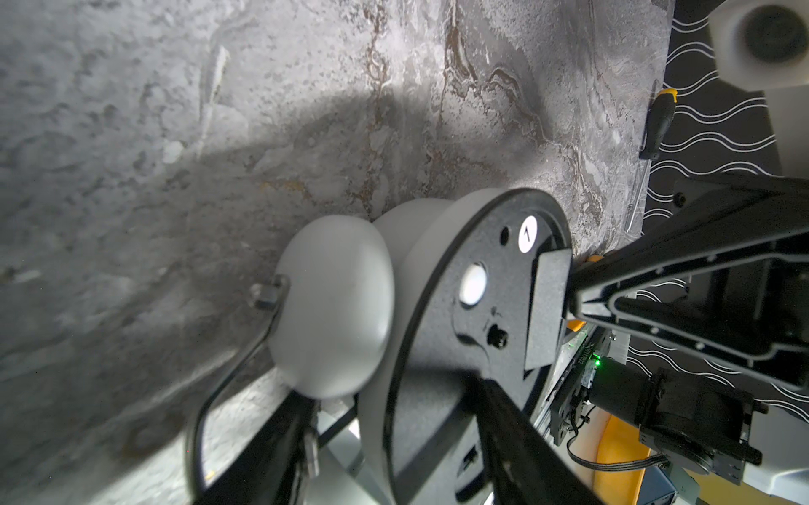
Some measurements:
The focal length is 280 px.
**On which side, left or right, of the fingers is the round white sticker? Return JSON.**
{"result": "right"}

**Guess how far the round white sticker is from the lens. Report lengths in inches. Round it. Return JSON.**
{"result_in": 4}

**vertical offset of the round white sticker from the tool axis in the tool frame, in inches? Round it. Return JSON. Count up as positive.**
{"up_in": 2}

